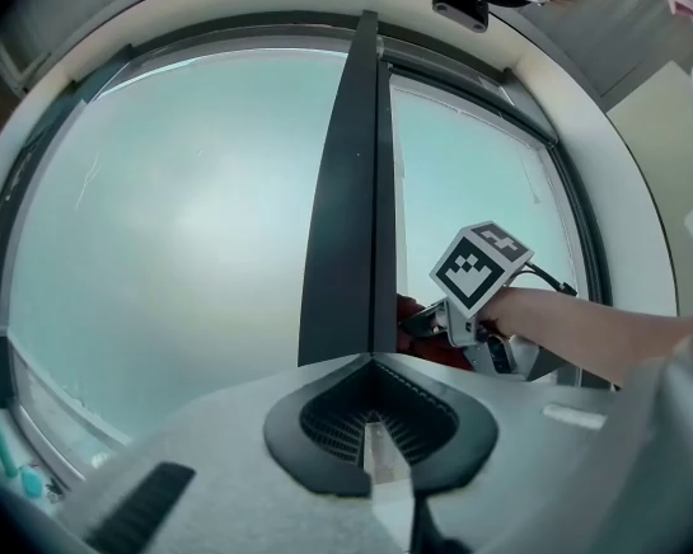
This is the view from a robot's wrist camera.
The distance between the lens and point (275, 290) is 313 millimetres.
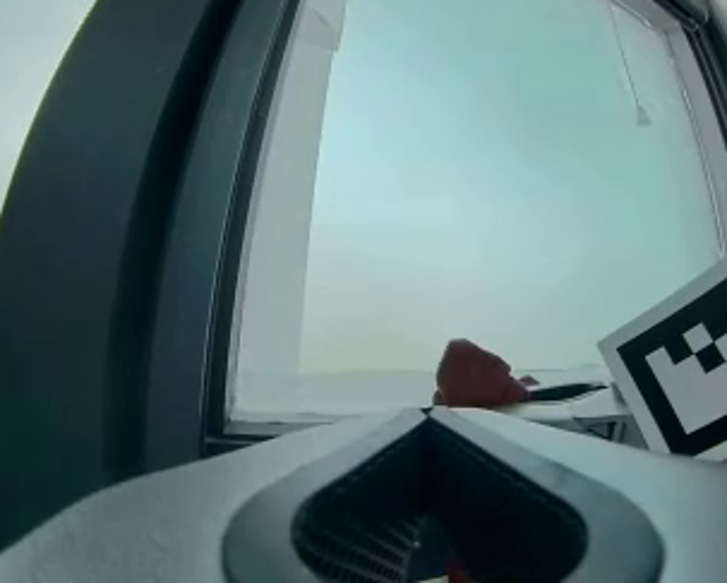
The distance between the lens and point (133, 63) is 168 millimetres.
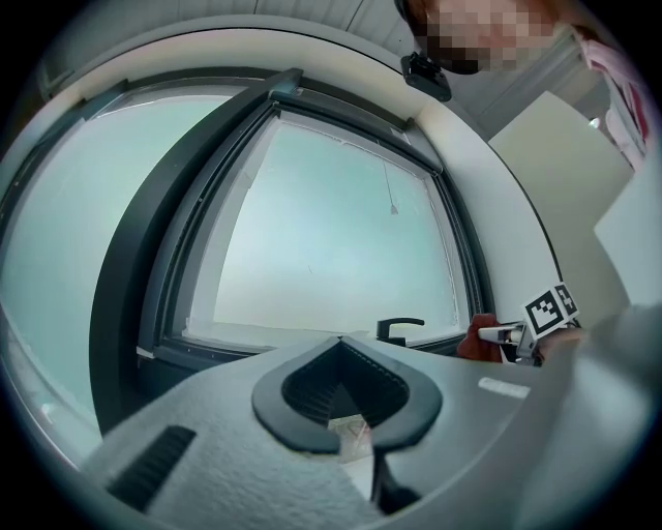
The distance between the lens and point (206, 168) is 227 millimetres.
